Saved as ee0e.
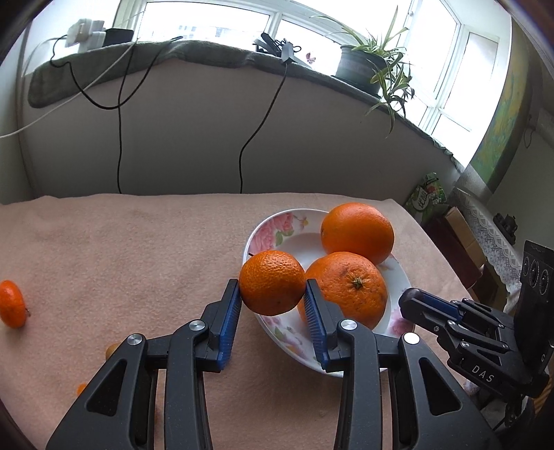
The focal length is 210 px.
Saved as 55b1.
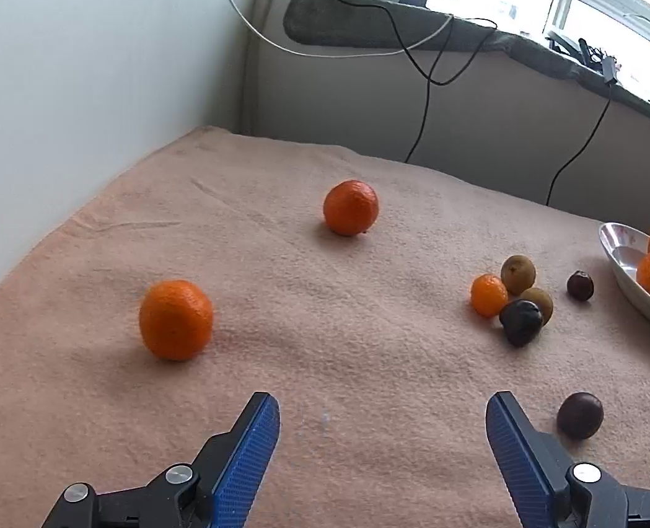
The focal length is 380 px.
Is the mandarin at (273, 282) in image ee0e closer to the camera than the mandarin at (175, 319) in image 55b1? Yes
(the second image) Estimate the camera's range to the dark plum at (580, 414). Approx. 14.6 centimetres
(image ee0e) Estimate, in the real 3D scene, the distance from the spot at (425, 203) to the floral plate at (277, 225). Approx. 73.9 centimetres
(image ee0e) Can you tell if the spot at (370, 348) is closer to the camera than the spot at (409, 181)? Yes
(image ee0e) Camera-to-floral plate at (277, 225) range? Approx. 21.0 centimetres
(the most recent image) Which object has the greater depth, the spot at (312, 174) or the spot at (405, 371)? The spot at (312, 174)
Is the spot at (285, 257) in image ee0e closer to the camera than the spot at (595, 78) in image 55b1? Yes
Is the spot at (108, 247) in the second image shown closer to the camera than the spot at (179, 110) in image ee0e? Yes
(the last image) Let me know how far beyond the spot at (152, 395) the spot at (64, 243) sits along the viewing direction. Approx. 7.1 centimetres
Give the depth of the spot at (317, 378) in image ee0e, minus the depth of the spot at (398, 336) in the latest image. -6.6 centimetres
